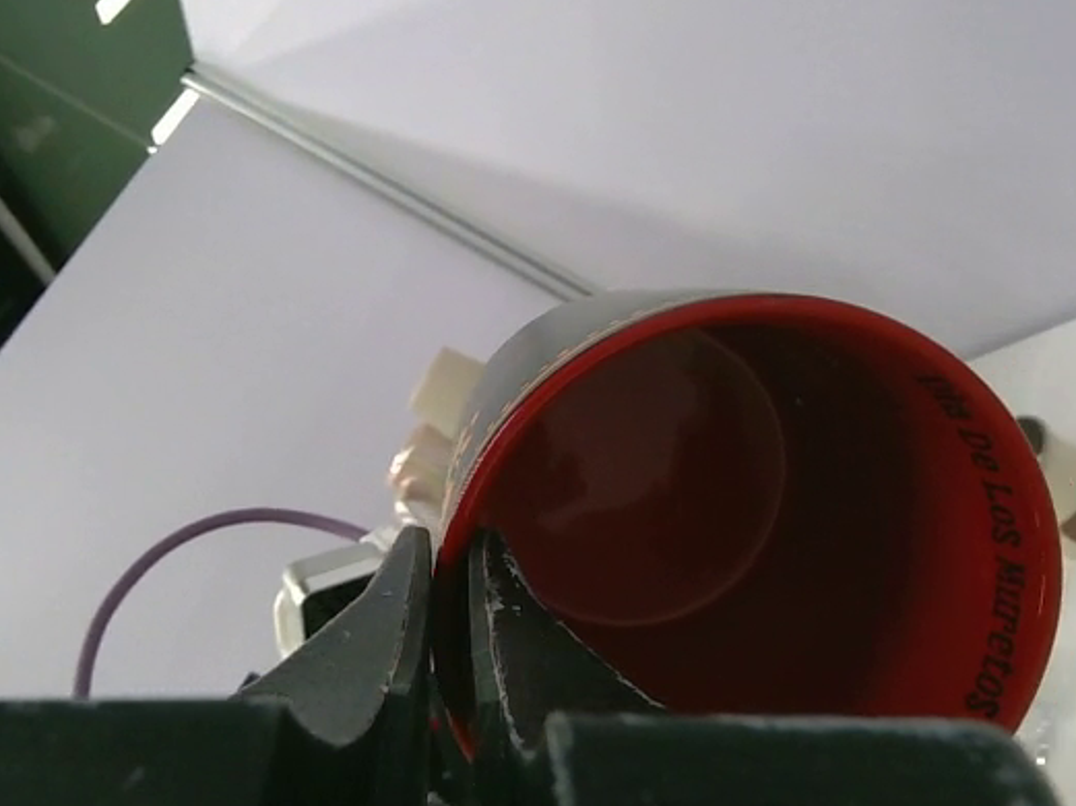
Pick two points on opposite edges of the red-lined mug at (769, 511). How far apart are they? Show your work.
True size ≈ 10.5 cm
Opposite edges: (444, 522), (1049, 503)
Apparent size = √((1049 - 444)² + (522 - 503)²) = 605 px
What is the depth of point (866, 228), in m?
0.727
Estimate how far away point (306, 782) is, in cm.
3.5
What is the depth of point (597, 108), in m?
0.766
